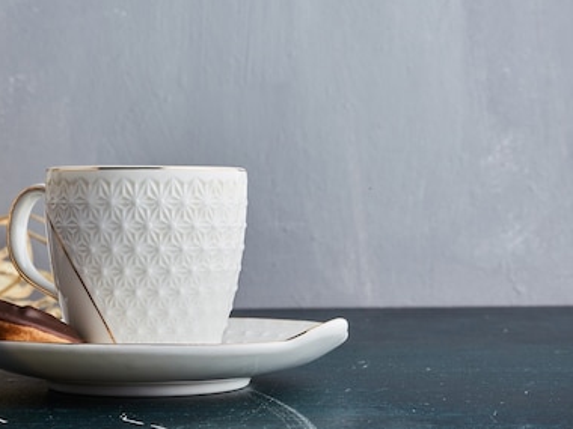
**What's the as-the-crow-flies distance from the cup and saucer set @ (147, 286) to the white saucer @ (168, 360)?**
6.5 cm

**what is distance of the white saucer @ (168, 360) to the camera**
63.3 cm

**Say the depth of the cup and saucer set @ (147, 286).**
69.4 cm

